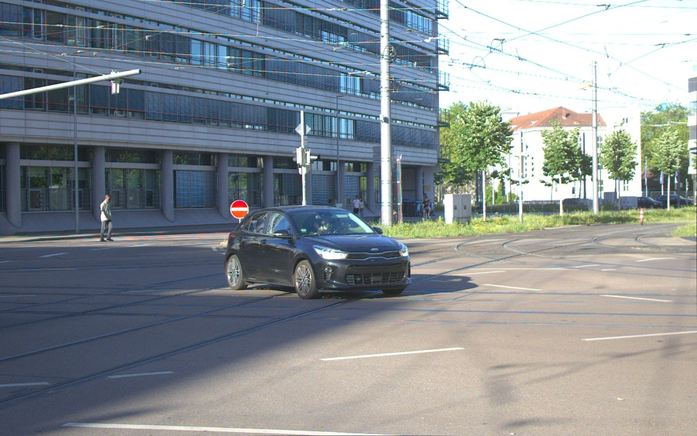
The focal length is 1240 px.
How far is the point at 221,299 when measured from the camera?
1898 centimetres

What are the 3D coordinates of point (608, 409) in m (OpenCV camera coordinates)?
(1.86, 1.38, 8.85)

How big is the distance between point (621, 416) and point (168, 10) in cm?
5974

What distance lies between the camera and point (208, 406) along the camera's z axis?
30.1ft

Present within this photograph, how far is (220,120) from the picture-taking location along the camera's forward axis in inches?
2784

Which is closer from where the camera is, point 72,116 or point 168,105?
point 72,116

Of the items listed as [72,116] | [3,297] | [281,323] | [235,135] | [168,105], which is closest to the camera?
[281,323]

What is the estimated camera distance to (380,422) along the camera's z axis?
835 cm

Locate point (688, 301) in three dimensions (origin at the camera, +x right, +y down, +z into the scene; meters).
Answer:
(4.90, 1.24, 17.82)

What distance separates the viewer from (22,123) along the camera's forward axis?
56.5 meters

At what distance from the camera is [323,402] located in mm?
9422

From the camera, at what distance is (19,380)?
10675 millimetres

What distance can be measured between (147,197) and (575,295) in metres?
49.3

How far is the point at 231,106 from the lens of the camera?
236ft

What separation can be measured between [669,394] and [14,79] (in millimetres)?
50419

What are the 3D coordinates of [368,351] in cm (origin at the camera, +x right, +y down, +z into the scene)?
(22, 137, 1238)

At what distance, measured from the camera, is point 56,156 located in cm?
6027

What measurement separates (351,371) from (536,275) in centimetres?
1341

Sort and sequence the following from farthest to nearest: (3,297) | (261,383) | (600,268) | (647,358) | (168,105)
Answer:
(168,105), (600,268), (3,297), (647,358), (261,383)

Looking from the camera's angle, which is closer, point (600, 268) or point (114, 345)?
point (114, 345)

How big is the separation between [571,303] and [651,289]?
2.99 metres

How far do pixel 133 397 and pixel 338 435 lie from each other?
2396 mm

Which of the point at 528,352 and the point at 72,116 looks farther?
the point at 72,116
